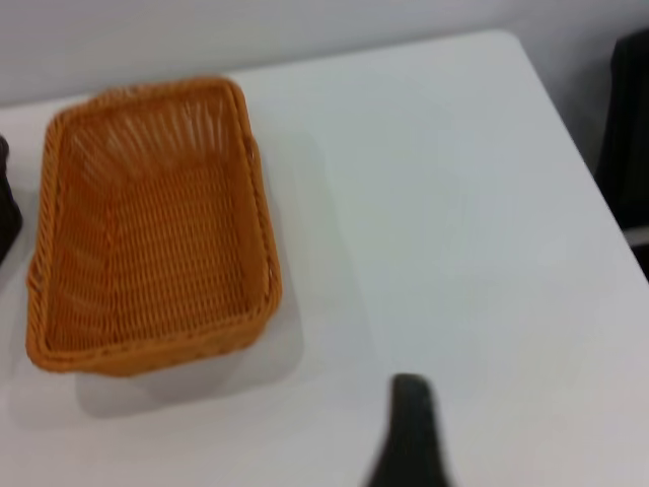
Input: need width of the orange-tan basket at 152,223
Reply in plain English.
Output: Something like 19.0 centimeters.
Input: how far away is the orange-tan basket at 152,223 from the camera in this shot
Reply in plain English.
Output: 60.8 centimeters or so.
